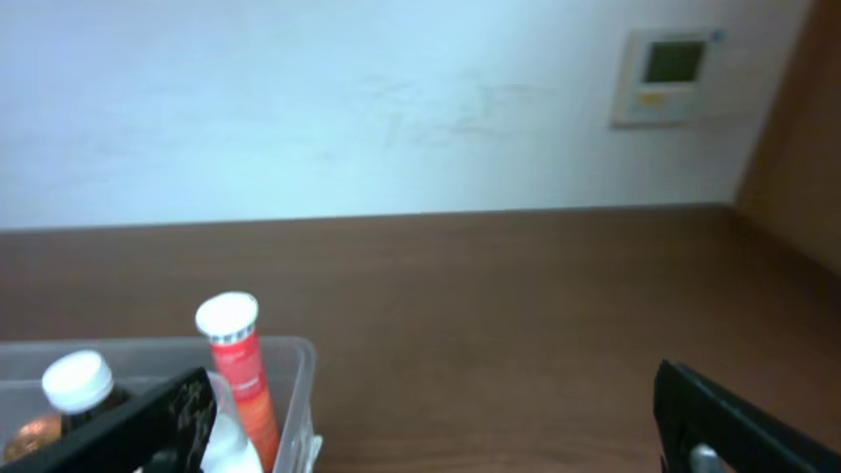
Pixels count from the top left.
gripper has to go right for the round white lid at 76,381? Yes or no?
no
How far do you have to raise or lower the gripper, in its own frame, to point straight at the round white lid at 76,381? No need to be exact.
down: 10 centimeters
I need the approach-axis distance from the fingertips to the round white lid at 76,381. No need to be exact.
10 centimeters
